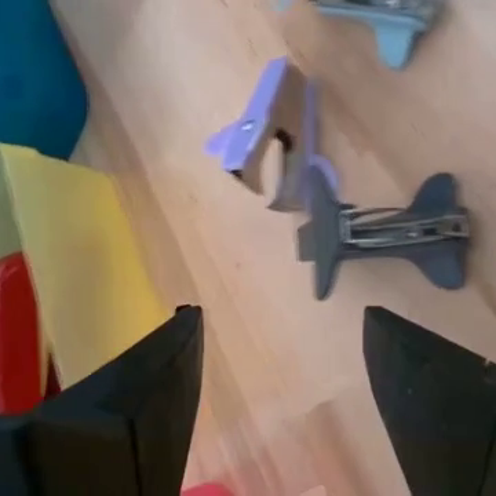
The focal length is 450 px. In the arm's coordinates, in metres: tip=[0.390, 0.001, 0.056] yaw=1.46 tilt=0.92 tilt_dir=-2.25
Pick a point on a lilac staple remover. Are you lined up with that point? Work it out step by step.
Lilac staple remover: pixel (263, 127)
Spot straight below the gripper: (409, 320)
Gap right in the picture: about -0.029 m
Gap up in the picture: about 0.065 m
Picture right, in the arm's axes = (cos(yaw), sin(yaw)) = (cos(1.46), sin(1.46)) = (0.111, 0.994)
Picture up, in the arm's axes = (-sin(yaw), cos(yaw)) = (-0.994, 0.111)
Move = gap right * picture right + gap up * picture up = -0.029 * (0.111, 0.994) + 0.065 * (-0.994, 0.111) = (-0.068, -0.022) m
Goal = tip + move = (0.390, 0.001) + (-0.068, -0.022) = (0.322, -0.021) m
Distance to move = sqrt((-0.068)^2 + (-0.022)^2) = 0.071 m
Lined up (within 0.02 m)? 0.071 >= 0.02, so no
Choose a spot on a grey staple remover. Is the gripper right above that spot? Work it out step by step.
Grey staple remover: pixel (380, 237)
Spot straight below the gripper: (409, 320)
Gap right in the picture: about 0.001 m
Gap up in the picture: about 0.026 m
Picture right, in the arm's axes = (cos(yaw), sin(yaw)) = (cos(1.46), sin(1.46)) = (0.111, 0.994)
Picture up, in the arm's axes = (-sin(yaw), cos(yaw)) = (-0.994, 0.111)
Move = gap right * picture right + gap up * picture up = 0.001 * (0.111, 0.994) + 0.026 * (-0.994, 0.111) = (-0.026, 0.004) m
Goal = tip + move = (0.390, 0.001) + (-0.026, 0.004) = (0.364, 0.005) m
Distance to move = sqrt((-0.026)^2 + 0.004^2) = 0.026 m
Lined up (within 0.02 m)? 0.026 >= 0.02, so no
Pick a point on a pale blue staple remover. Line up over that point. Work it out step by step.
Pale blue staple remover: pixel (387, 21)
Spot straight below the gripper: (409, 320)
Gap right in the picture: about 0.004 m
Gap up in the picture: about 0.099 m
Picture right, in the arm's axes = (cos(yaw), sin(yaw)) = (cos(1.46), sin(1.46)) = (0.111, 0.994)
Picture up, in the arm's axes = (-sin(yaw), cos(yaw)) = (-0.994, 0.111)
Move = gap right * picture right + gap up * picture up = 0.004 * (0.111, 0.994) + 0.099 * (-0.994, 0.111) = (-0.098, 0.015) m
Goal = tip + move = (0.390, 0.001) + (-0.098, 0.015) = (0.292, 0.016) m
Distance to move = sqrt((-0.098)^2 + 0.015^2) = 0.099 m
Lined up before moving (within 0.02 m)? 0.099 >= 0.02, so no
